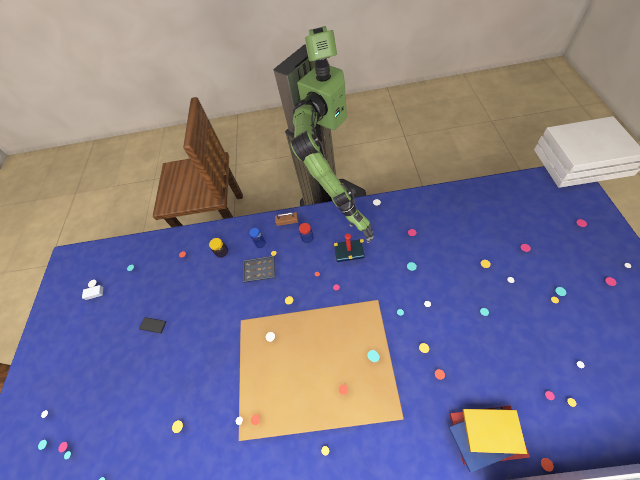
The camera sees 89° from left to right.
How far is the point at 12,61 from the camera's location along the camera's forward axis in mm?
2812

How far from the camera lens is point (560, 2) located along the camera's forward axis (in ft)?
9.50

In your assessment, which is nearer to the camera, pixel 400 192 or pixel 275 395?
pixel 275 395

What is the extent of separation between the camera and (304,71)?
1553 mm

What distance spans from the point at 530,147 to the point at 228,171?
8.230ft

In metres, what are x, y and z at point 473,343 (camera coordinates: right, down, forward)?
(0.632, 0.426, 1.346)

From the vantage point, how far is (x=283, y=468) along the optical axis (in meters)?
1.21

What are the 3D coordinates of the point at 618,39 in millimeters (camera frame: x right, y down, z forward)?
(2478, -1664, 2714)

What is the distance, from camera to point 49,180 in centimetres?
331.4

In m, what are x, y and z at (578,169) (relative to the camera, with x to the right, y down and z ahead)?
(1.263, -0.344, 1.598)

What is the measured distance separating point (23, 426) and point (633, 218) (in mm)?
3748

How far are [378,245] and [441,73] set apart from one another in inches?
103.19

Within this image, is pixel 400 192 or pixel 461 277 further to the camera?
pixel 400 192

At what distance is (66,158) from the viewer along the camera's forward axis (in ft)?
11.35

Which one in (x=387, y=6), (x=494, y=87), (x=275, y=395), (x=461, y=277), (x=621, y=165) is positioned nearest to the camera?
(x=275, y=395)

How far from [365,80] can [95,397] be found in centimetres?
331.9

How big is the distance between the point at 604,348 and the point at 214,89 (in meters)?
3.48

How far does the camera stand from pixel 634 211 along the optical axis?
2359 millimetres

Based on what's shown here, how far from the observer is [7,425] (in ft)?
4.62

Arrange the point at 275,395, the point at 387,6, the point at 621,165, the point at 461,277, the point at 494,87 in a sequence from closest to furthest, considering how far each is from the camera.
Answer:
the point at 275,395 → the point at 461,277 → the point at 621,165 → the point at 387,6 → the point at 494,87

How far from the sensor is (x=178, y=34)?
9.107 feet

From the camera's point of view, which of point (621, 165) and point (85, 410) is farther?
point (621, 165)

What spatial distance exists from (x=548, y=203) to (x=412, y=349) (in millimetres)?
1029
